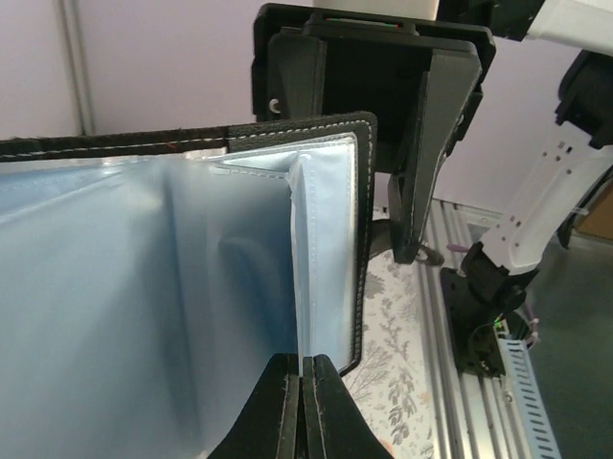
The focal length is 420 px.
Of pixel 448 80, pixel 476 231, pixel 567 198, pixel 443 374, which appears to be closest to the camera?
pixel 448 80

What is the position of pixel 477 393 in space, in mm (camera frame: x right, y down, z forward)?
(232, 224, 569)

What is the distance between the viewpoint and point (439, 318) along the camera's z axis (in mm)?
659

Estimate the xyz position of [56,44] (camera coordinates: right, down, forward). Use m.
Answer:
(-0.444, -0.328, 0.713)

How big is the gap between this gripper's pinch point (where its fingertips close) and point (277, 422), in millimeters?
31

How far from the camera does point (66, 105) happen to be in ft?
2.584

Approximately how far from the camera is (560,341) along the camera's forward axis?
667 mm

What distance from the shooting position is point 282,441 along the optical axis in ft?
0.204

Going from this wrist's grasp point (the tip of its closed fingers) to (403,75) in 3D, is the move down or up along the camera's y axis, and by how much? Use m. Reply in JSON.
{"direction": "up", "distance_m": 0.096}

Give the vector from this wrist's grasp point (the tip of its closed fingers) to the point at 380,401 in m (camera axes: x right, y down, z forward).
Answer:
(0.096, 0.186, 0.439)

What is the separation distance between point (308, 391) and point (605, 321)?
0.834 meters

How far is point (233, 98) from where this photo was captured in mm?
795

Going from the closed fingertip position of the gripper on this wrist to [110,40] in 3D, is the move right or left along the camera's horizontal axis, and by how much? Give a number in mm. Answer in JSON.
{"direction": "left", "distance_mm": 359}

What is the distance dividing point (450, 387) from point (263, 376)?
1.841ft

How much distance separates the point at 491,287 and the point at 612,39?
32.7 centimetres

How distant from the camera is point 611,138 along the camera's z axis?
0.392 m

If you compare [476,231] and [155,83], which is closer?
[155,83]

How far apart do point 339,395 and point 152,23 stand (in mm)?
806

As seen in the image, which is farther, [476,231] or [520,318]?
[476,231]

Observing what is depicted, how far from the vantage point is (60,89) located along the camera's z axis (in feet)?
2.474

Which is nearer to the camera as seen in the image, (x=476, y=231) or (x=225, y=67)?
(x=225, y=67)

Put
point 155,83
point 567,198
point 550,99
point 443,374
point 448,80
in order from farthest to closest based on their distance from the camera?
point 155,83, point 550,99, point 443,374, point 567,198, point 448,80

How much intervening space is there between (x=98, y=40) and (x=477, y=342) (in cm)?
83.1

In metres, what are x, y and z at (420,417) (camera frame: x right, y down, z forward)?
(0.145, 0.239, 0.530)

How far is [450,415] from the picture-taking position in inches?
21.22

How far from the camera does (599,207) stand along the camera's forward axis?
0.852 metres

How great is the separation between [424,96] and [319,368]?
0.357 ft
